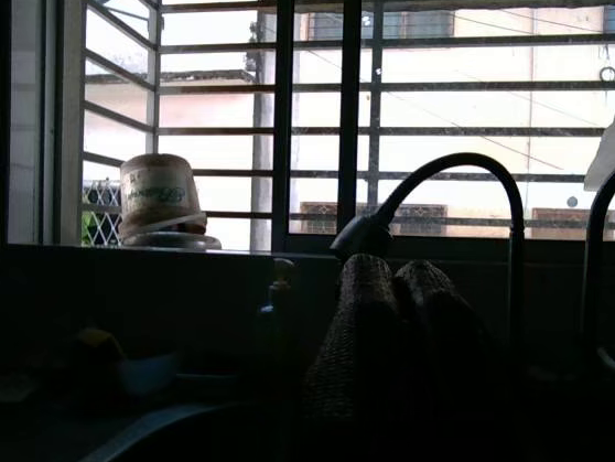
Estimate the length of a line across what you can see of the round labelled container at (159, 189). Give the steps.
Real span: about 15.3 cm
Opposite edges: (158, 155), (162, 228)
Span in the image = sqrt((162 - 158)^2 + (228 - 155)^2) = 73 px
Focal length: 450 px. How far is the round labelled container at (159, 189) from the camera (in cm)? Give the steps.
Depth = focal length * real span / span in the image = 450 * 15.3 / 73 = 94.3 cm
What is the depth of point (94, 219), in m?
0.86
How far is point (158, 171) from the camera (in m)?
0.91
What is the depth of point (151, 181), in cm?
90.2
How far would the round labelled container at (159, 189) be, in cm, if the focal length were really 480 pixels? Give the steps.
Depth = focal length * real span / span in the image = 480 * 15.3 / 73 = 100.6 cm
